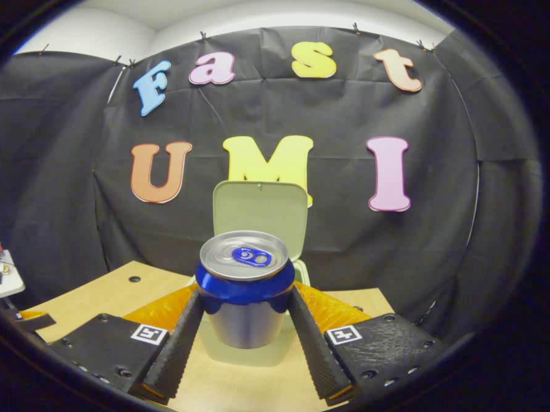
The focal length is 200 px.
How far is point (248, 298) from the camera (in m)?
0.09
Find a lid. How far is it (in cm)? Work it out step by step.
Position in the image: (261, 206)
Edges: (213, 214), (306, 222)
Apparent size = √((306 − 213)² + (222 − 214)²) = 93 px
Actual size ≈ 19.5 cm
Distance from the camera = focal length × actual size / apparent size = 200 × 19.5 / 93 = 41.9 cm
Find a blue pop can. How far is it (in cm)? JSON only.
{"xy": [245, 273], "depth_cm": 9.9}
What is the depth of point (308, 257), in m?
0.69
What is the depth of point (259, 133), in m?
0.73
